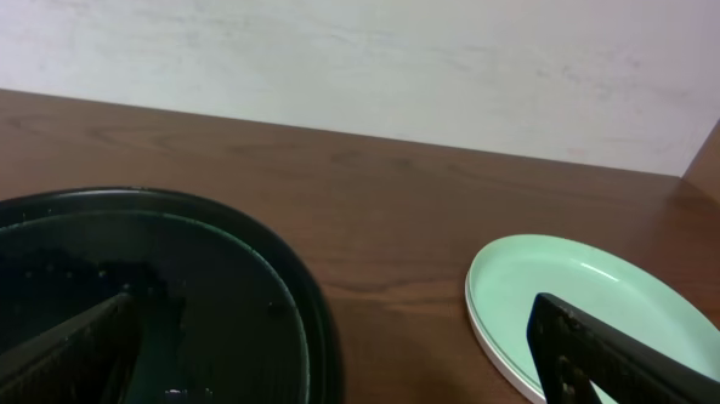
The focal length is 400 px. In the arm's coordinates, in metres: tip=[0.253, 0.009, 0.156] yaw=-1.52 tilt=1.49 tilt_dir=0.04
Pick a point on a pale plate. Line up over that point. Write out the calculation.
Pale plate: at (550, 276)
Going straight down, the gripper lands: below the picture
Error right in the picture ≈ 0.217 m
Error up in the picture ≈ 0.207 m
Picture right, in the arm's axes = (cos(yaw), sin(yaw)) = (cos(-1.52), sin(-1.52)) = (0.051, -0.999)
Picture up, in the arm's axes = (-sin(yaw), cos(yaw)) = (0.999, 0.051)
Move = error right × picture right + error up × picture up = 0.217 × (0.051, -0.999) + 0.207 × (0.999, 0.051) = (0.218, -0.206) m
Target = tip + move = (0.253, 0.009) + (0.218, -0.206) = (0.471, -0.197) m
Length of the move = √(0.218² + (-0.206)²) = 0.300 m
Lined up before the move (within 0.02 m)? 0.300 ≥ 0.02, so no
